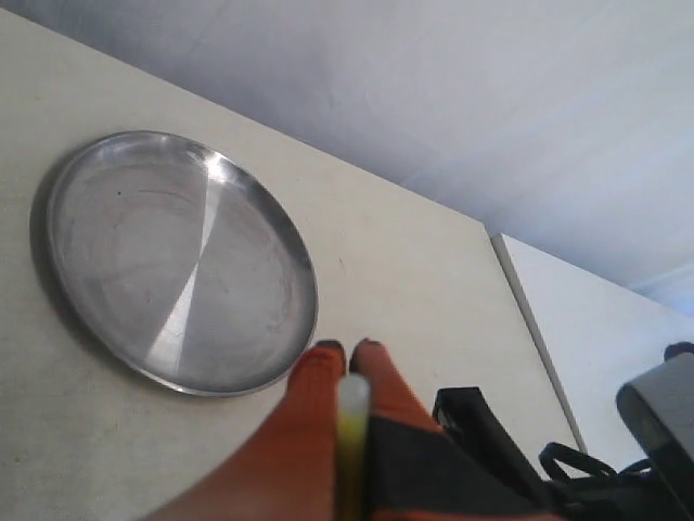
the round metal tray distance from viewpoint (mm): 460
